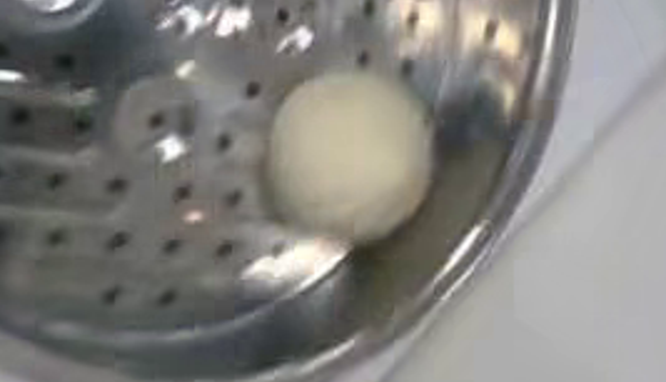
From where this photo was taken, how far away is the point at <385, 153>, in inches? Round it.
13 inches
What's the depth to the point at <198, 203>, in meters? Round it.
0.35 meters
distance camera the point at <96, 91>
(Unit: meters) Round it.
0.33 meters
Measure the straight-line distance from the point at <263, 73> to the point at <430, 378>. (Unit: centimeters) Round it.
32 centimeters
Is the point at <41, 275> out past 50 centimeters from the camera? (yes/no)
no
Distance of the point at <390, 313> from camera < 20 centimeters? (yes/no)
no
